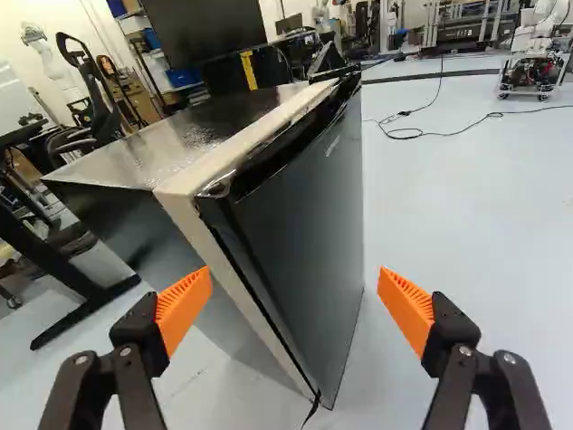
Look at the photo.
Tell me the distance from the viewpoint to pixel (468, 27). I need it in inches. 155.4
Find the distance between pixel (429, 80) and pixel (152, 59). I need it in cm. 464.9
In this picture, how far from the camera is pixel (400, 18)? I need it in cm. 672.2
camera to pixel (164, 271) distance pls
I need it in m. 0.379
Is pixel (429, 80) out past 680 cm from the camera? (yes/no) no
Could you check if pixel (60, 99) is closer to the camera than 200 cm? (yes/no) no
